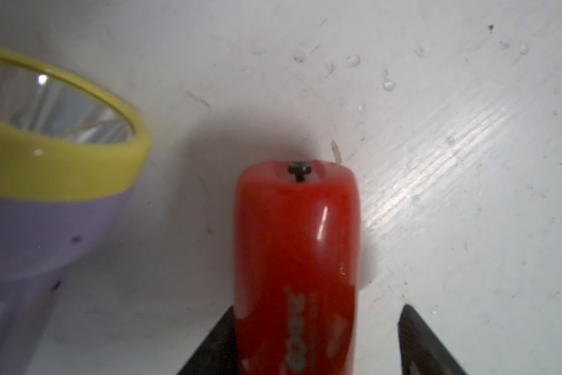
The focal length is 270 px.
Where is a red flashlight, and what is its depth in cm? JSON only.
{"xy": [296, 245], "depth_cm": 6.7}
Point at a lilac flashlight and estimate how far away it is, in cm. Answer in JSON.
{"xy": [15, 219], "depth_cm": 4.9}
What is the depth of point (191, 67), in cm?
8.4
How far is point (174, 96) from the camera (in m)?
0.085
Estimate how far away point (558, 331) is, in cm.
13.2
